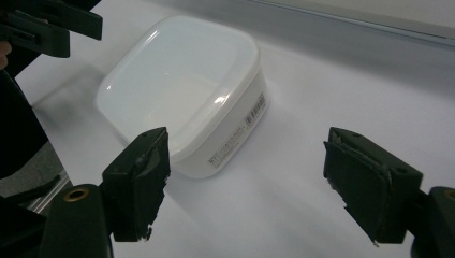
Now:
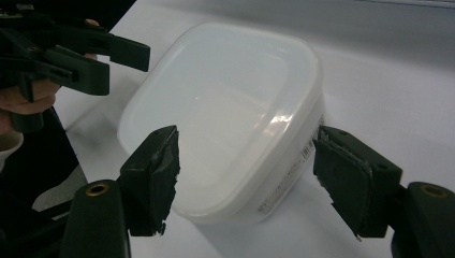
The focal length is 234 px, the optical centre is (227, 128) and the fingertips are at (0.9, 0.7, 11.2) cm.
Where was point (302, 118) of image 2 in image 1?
[241, 90]
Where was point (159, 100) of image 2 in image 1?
[133, 75]
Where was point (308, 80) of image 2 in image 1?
[247, 62]
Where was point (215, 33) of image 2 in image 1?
[182, 24]
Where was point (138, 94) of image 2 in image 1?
[115, 69]
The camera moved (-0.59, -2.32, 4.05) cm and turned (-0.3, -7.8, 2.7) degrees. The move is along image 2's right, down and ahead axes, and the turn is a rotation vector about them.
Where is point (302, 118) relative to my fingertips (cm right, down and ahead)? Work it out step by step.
Match in image 1: (241, 90)
Lens distortion: small
With the camera's turn undone = (241, 90) rotated by (0.3, 7.8, -2.7) degrees = (272, 87)
Shift in y = 87 - 118 = -31 px
Pixels from centre = 87 - 128 = -41 px
Depth = (focal length * move down - pixels from centre * move ahead) / shift = (234 * (-2.32) - (-41) * 4.05) / (-31) = (-542.88 - (-166.05)) / (-31) = -376.83 / (-31) = 12.2 cm
Right of the camera = (x - centre x) * depth / focal length = (302 - 227) * 12.2 / 234 = 3.9 cm
Down from the camera = (y - centre y) * depth / focal length = (118 - 128) * 12.2 / 234 = -0.5 cm
Offset = (right, down, depth) - fingertips = (3.9, -0.5, 12.2) - (0.9, 0.7, 11.2) = (3.0, -1.2, 1.0) cm
Would the fingertips close on that exact spot? maybe
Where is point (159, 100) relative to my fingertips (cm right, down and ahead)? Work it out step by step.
Match in image 1: (133, 75)
Lens distortion: small
With the camera's turn undone = (133, 75) rotated by (0.3, 7.8, -2.7) degrees = (166, 80)
Shift in y = 80 - 100 = -20 px
Pixels from centre = 80 - 128 = -48 px
Depth = (focal length * move down - pixels from centre * move ahead) / shift = (234 * (-2.32) - (-48) * 4.05) / (-20) = (-542.88 - (-194.4)) / (-20) = -348.48 / (-20) = 17.4 cm
Right of the camera = (x - centre x) * depth / focal length = (159 - 227) * 17.4 / 234 = -5.1 cm
Down from the camera = (y - centre y) * depth / focal length = (100 - 128) * 17.4 / 234 = -2.1 cm
Offset = (right, down, depth) - fingertips = (-5.1, -2.1, 17.4) - (0.9, 0.7, 11.2) = (-6.0, -2.8, 6.2) cm
Would the fingertips close on that exact spot? no
